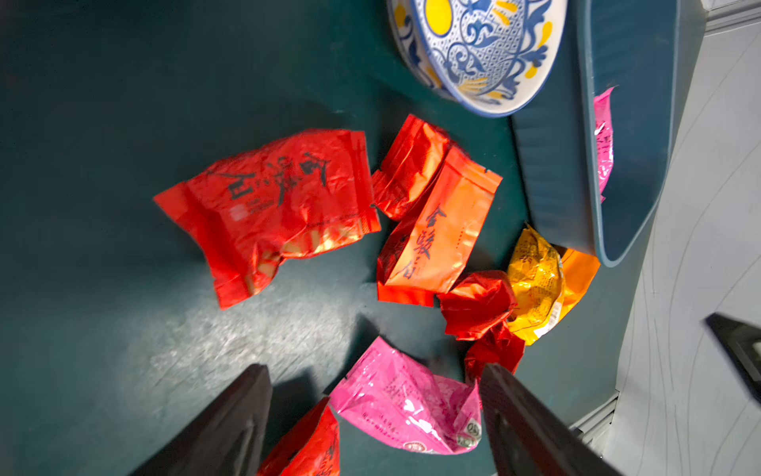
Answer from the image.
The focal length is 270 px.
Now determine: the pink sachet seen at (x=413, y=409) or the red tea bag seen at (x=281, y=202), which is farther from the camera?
pink sachet
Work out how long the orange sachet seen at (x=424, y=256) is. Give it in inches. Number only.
3.4
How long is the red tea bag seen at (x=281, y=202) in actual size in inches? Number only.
3.3
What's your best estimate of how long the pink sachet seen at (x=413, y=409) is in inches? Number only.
4.0
